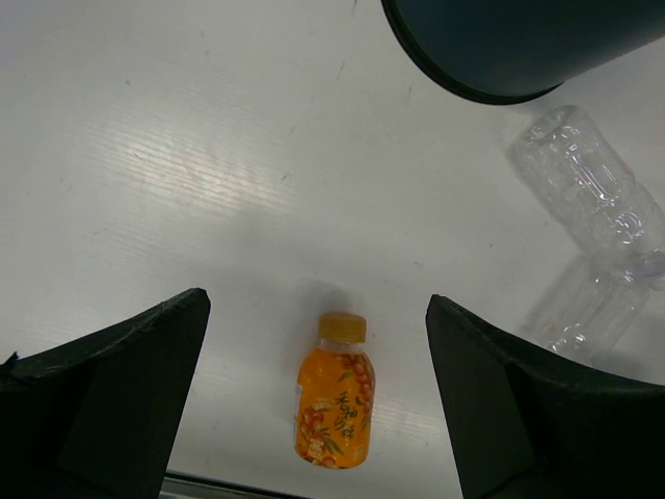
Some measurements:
Measure longest side of the orange juice bottle. Use meters. Answer: 0.117m
Jaw opening for the orange juice bottle? Use meters. Answer: 0.061m
